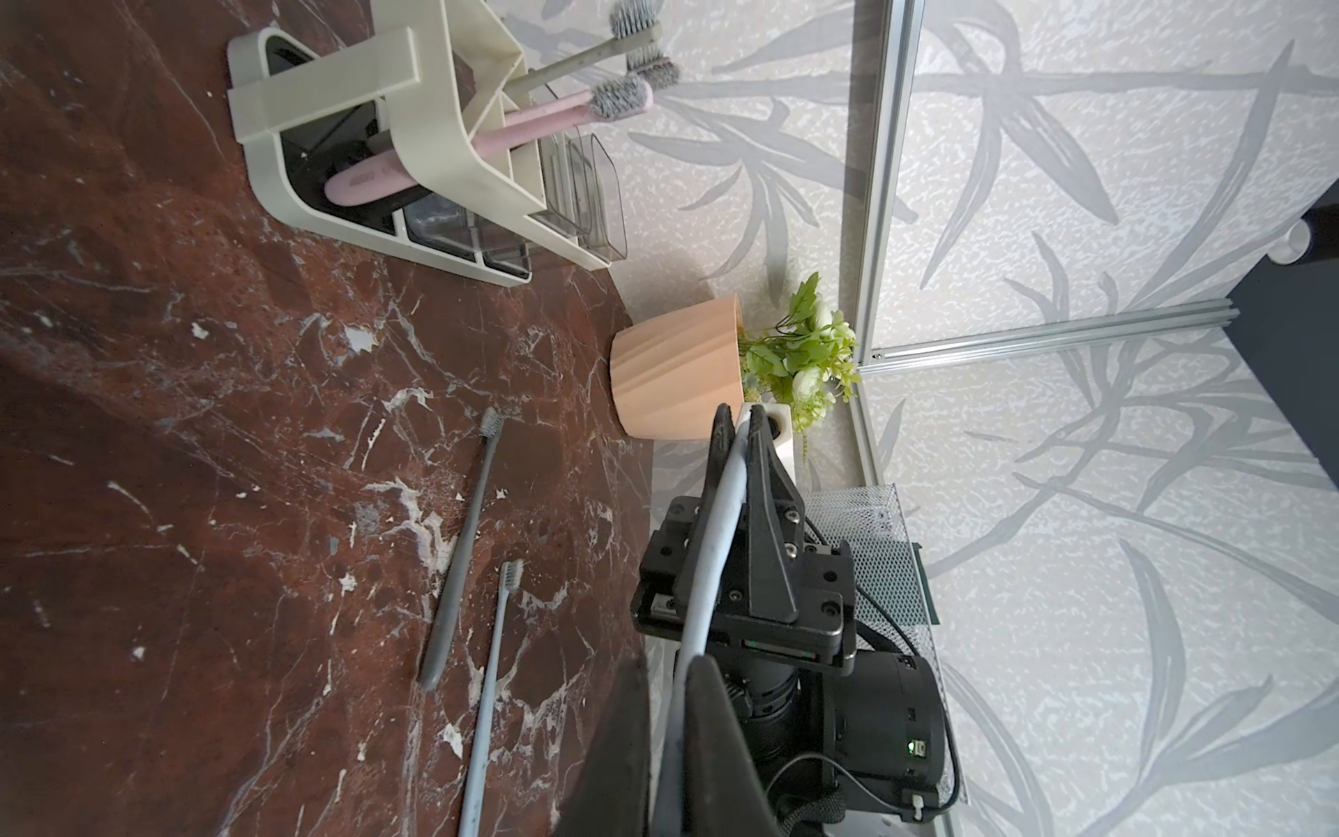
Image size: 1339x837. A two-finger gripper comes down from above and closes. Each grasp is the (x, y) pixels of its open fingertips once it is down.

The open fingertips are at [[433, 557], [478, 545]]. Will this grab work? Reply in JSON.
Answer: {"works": true}

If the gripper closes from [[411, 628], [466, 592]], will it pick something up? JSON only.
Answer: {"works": true}

